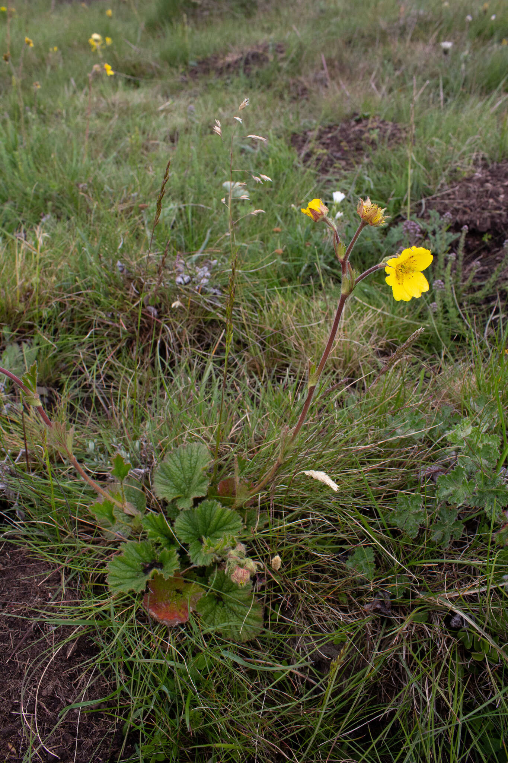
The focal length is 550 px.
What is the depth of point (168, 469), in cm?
41.4
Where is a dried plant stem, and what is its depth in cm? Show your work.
Location: (228, 307)
Endpoints: (213, 478), (232, 133)
Span in the image = sqrt((232 - 213)^2 + (478 - 133)^2) = 346 px
Real span: about 22.8 cm
Depth = focal length * real span / span in the image = 550 * 22.8 / 346 = 36.2 cm
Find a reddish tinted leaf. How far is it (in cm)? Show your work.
Location: (171, 599)
Endpoints: (143, 605), (203, 593)
Span in the image = sqrt((203 - 143)^2 + (605 - 593)^2) = 61 px
Real span: about 4.1 cm
Depth = focal length * real span / span in the image = 550 * 4.1 / 61 = 37.0 cm
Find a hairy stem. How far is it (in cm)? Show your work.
Location: (324, 355)
Endpoints: (251, 494), (366, 224)
Span in the image = sqrt((366 - 251)^2 + (494 - 224)^2) = 293 px
Real span: about 19.2 cm
Depth = focal length * real span / span in the image = 550 * 19.2 / 293 = 36.0 cm
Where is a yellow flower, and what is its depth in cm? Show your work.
Location: (408, 273)
Endpoints: (398, 301), (419, 246)
Span in the image = sqrt((419 - 398)^2 + (301 - 246)^2) = 59 px
Real span: about 3.9 cm
Depth = focal length * real span / span in the image = 550 * 3.9 / 59 = 36.4 cm
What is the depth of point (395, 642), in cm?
36.6
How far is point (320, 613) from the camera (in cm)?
37.9
